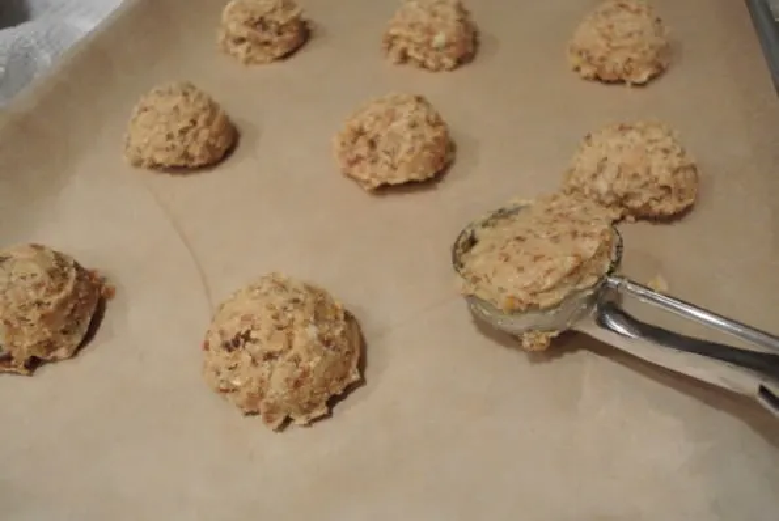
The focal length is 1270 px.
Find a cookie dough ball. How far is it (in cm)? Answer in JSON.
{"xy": [282, 350], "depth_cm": 32.8}
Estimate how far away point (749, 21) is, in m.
0.408
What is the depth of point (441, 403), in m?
0.333
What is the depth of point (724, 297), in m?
0.339
